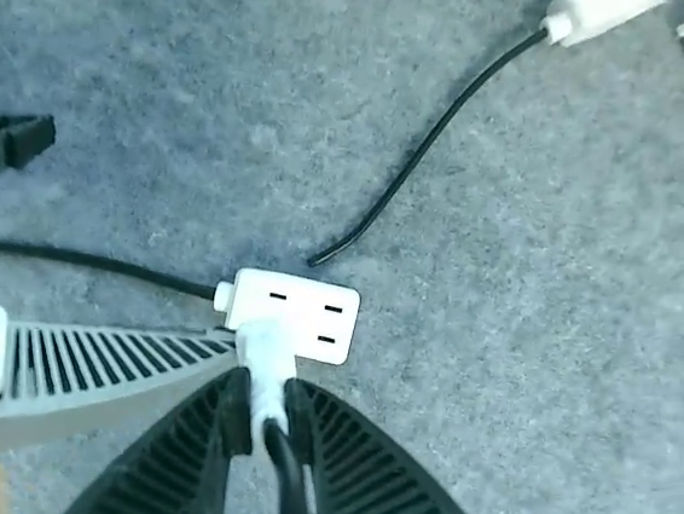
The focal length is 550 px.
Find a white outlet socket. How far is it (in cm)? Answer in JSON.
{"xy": [303, 312], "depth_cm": 22.0}
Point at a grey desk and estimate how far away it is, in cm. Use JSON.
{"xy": [515, 399], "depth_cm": 23.6}
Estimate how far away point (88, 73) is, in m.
0.24
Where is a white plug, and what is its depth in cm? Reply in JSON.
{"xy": [259, 363], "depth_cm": 14.1}
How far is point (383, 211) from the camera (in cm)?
23.6
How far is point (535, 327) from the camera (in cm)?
23.5
